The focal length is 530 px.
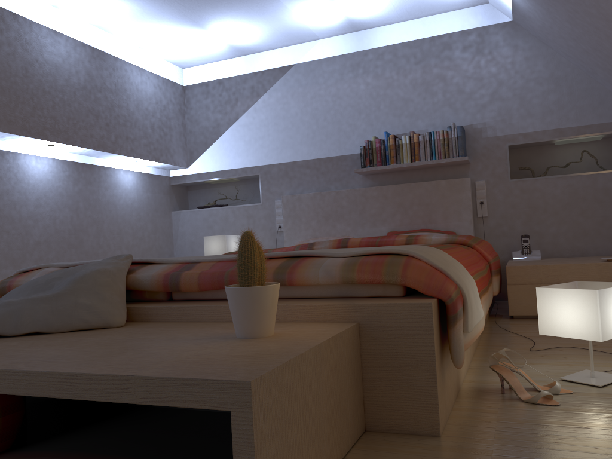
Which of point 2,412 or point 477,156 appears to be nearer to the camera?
point 2,412

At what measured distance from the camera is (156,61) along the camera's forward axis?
496 cm

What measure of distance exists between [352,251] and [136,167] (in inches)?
146

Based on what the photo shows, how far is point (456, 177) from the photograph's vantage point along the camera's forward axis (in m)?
4.34

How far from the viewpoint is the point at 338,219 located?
4612 millimetres

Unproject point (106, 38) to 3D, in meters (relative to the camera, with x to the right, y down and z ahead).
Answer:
(-1.64, -1.57, 4.37)

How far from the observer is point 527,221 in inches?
163

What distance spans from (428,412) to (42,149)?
11.8ft

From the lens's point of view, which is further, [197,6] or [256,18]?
[256,18]

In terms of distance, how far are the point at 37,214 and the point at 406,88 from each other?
308 centimetres

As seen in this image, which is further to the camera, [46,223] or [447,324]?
[46,223]

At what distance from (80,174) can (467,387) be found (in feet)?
11.7

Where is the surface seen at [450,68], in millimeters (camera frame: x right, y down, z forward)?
(1187, -1324, 4358)

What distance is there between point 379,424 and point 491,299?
5.18 ft

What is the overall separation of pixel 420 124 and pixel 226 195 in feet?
7.01

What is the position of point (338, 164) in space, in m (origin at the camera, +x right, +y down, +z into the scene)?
(0.29, -0.58, 4.72)

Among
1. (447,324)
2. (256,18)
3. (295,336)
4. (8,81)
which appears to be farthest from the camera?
(256,18)

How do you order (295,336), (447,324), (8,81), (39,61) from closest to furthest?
(295,336)
(447,324)
(8,81)
(39,61)

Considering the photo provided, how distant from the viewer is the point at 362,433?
146cm

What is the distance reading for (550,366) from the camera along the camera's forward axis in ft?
6.83

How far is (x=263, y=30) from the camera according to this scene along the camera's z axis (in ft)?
14.8

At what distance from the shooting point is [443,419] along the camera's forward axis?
4.84 feet

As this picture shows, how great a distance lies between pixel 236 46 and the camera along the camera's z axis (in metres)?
4.84
